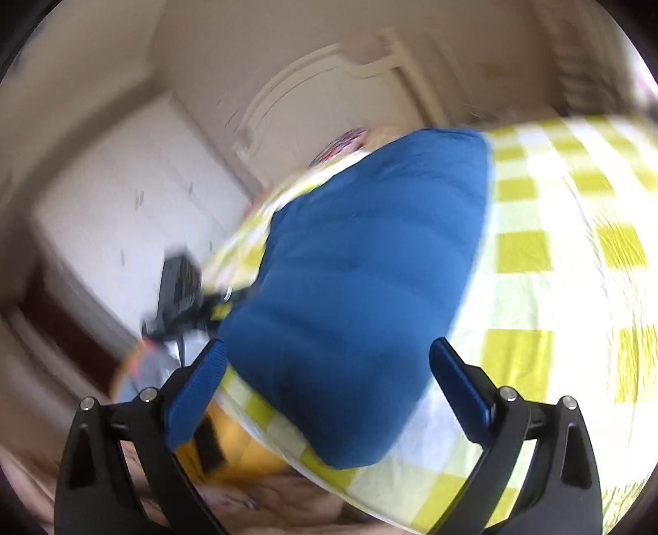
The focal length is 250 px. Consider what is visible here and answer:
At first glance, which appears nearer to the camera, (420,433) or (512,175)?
(420,433)

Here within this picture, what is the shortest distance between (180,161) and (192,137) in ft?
0.904

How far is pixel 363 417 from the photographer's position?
134 millimetres

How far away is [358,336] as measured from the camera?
0.517 feet

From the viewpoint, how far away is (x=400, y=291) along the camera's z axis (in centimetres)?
16.9

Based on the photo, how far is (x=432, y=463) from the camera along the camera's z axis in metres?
0.123

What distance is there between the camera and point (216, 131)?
177.2 cm

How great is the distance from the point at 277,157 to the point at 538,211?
69.13 inches

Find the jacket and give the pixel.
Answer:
(362, 255)

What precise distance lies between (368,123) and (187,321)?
127.6 cm

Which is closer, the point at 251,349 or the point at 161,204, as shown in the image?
the point at 251,349

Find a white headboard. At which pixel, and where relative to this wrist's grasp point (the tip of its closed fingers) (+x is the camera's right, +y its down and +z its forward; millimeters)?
(329,82), offset (2, -1020, 923)

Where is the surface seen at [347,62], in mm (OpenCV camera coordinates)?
(90, -1027, 926)

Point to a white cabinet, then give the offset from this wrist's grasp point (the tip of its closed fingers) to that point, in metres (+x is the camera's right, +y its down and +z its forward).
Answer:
[123,206], offset (-1.709, -0.589, 1.425)

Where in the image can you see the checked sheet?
[555, 247]

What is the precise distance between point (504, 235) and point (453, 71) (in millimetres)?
1042

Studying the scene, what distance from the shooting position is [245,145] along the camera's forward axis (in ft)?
5.600

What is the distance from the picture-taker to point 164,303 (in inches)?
10.09

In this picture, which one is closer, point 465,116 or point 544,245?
point 544,245

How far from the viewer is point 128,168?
60.57 inches

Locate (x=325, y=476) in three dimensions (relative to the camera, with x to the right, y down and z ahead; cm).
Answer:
(-0.3, 16.2, 15.4)
